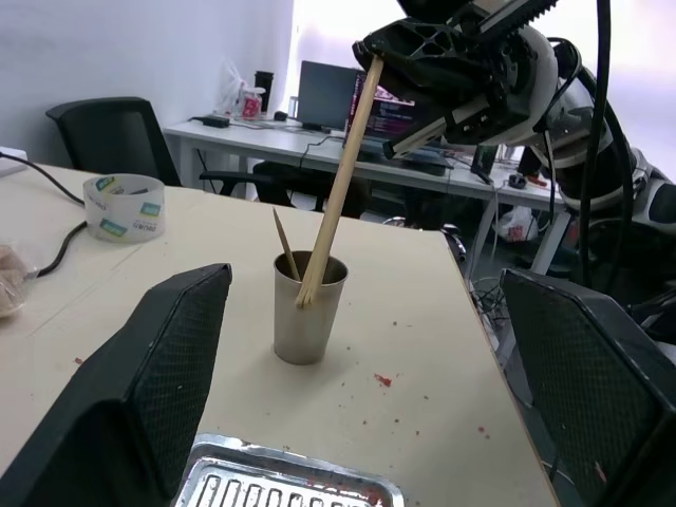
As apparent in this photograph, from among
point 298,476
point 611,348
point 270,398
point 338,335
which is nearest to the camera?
point 611,348

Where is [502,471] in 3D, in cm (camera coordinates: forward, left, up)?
(29.4, -11.9, -15.5)

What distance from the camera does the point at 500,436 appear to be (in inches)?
12.78

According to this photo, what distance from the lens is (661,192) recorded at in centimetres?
33.5

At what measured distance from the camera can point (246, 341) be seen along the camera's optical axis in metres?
0.378

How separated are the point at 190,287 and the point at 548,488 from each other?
0.316 metres

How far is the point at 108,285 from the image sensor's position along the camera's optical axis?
0.438m

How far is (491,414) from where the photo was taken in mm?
347

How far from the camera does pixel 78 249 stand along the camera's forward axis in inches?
19.62

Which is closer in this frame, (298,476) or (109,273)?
(298,476)

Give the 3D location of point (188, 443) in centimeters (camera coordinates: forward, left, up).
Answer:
(7.5, 2.7, -3.4)

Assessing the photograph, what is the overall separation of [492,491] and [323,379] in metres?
0.148

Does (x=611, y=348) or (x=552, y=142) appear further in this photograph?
(x=552, y=142)

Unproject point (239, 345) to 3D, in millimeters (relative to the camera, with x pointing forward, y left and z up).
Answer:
(372, 86, -82)

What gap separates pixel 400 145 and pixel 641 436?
0.178 metres

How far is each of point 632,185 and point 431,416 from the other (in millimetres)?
232

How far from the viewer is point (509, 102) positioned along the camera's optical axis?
0.205m

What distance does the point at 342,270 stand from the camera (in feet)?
1.225

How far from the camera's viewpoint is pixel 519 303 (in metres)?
0.092

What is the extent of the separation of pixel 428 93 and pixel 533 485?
27.3cm

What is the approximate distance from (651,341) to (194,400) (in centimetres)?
7.8

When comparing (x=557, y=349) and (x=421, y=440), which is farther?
(x=421, y=440)

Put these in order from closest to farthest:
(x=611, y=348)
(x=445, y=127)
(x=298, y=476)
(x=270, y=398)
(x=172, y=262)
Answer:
(x=611, y=348) < (x=445, y=127) < (x=298, y=476) < (x=270, y=398) < (x=172, y=262)
